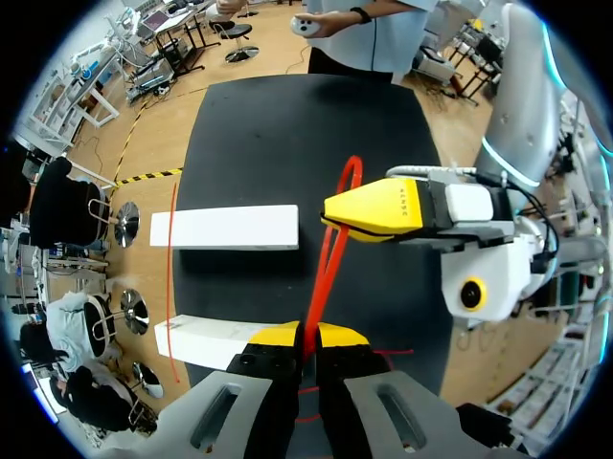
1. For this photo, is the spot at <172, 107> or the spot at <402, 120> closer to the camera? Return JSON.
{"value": "spot at <402, 120>"}
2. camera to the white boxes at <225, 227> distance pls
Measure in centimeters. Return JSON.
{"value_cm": 30.0}
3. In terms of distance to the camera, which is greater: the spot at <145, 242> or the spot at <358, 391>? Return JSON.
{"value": "spot at <145, 242>"}
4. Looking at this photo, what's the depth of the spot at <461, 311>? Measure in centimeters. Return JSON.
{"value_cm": 12.6}
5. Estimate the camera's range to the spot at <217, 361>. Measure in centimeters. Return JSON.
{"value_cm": 26.7}
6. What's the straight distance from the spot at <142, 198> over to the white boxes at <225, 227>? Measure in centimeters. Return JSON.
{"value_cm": 154.4}
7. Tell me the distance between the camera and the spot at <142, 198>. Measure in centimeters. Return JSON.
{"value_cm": 119.4}
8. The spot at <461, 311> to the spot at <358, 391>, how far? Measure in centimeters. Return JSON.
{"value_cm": 13.8}
